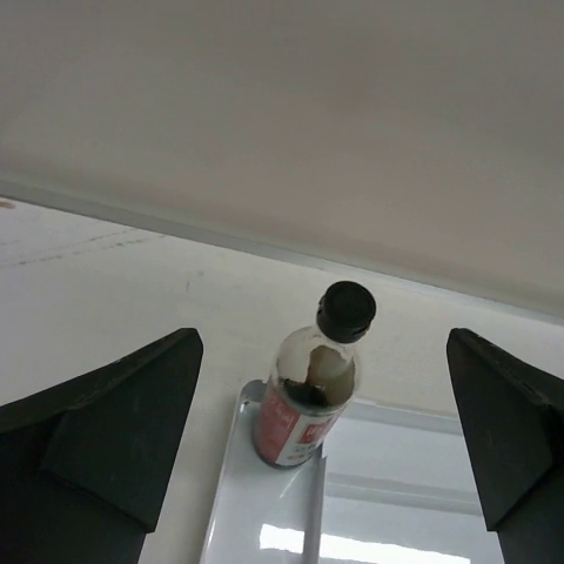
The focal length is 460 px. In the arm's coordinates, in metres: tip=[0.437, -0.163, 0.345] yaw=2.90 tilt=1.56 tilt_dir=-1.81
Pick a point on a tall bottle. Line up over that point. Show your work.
Tall bottle: at (315, 376)
Where the gripper would land: (225, 532)
Gap right in the picture ≈ 0.032 m
Gap up in the picture ≈ 0.063 m
Picture right, in the arm's axes = (cos(yaw), sin(yaw)) = (cos(2.90), sin(2.90)) = (-0.971, 0.239)
Picture up, in the arm's axes = (-sin(yaw), cos(yaw)) = (-0.239, -0.971)
Move = gap right × picture right + gap up × picture up = 0.032 × (-0.971, 0.239) + 0.063 × (-0.239, -0.971) = (-0.046, -0.054) m
Goal = tip + move = (0.437, -0.163) + (-0.046, -0.054) = (0.391, -0.217) m
Distance to move = √((-0.046)² + (-0.054)²) = 0.071 m
Lined up before moving (within 0.02 m)? 0.071 ≥ 0.02, so no
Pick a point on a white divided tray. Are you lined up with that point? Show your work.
White divided tray: at (385, 496)
Where the gripper would land: (225, 532)
Gap right in the picture ≈ 0.148 m
Gap up in the picture ≈ 0.040 m
Picture right, in the arm's axes = (cos(yaw), sin(yaw)) = (cos(2.90), sin(2.90)) = (-0.971, 0.239)
Picture up, in the arm's axes = (-sin(yaw), cos(yaw)) = (-0.239, -0.971)
Move = gap right × picture right + gap up × picture up = 0.148 × (-0.971, 0.239) + 0.040 × (-0.239, -0.971) = (-0.153, -0.003) m
Goal = tip + move = (0.437, -0.163) + (-0.153, -0.003) = (0.284, -0.166) m
Distance to move = √((-0.153)² + (-0.003)²) = 0.153 m
Lined up (within 0.02 m)? 0.153 ≥ 0.02, so no
